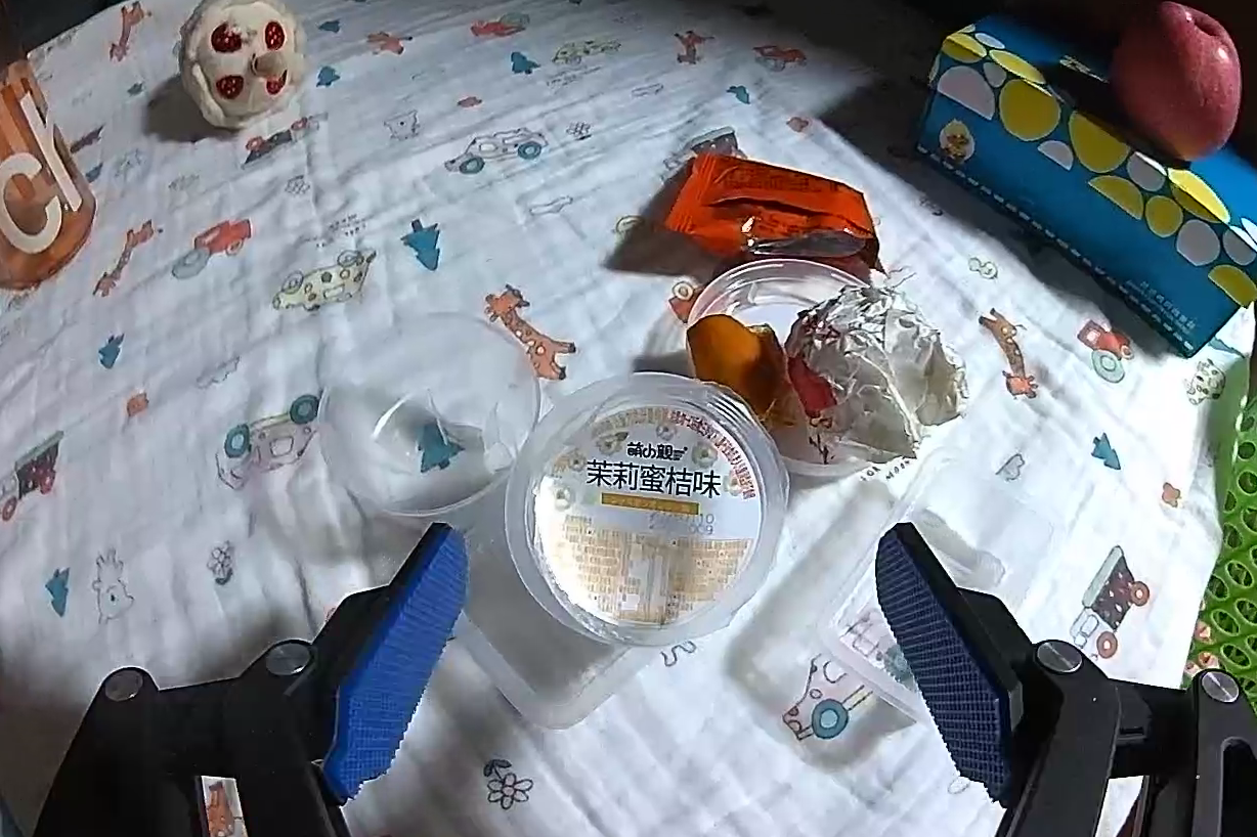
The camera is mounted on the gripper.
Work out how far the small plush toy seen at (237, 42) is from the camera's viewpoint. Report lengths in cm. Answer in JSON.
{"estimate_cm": 25.6}
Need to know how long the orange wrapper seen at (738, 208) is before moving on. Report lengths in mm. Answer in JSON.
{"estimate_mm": 86}
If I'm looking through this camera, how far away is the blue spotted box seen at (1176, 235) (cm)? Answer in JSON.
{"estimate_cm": 24.4}
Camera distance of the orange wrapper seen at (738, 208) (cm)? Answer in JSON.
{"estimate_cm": 26.0}
